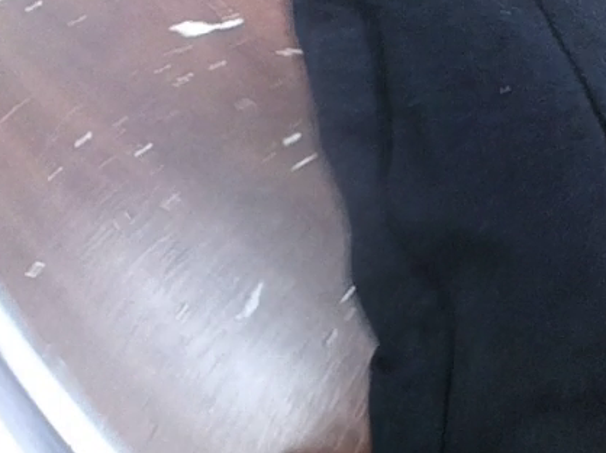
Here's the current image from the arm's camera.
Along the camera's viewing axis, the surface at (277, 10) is 12 cm out.
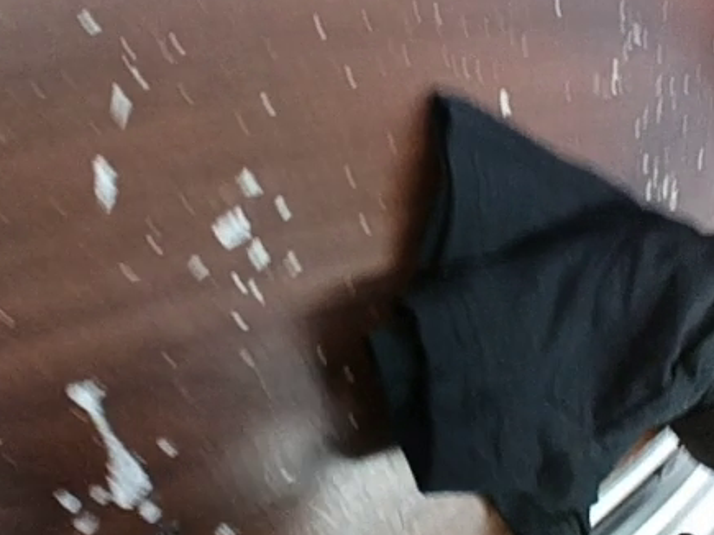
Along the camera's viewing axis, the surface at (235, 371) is 14 cm out.
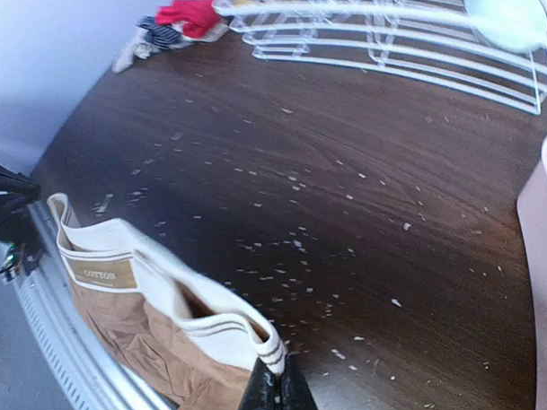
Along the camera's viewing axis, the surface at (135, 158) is 42 cm out.
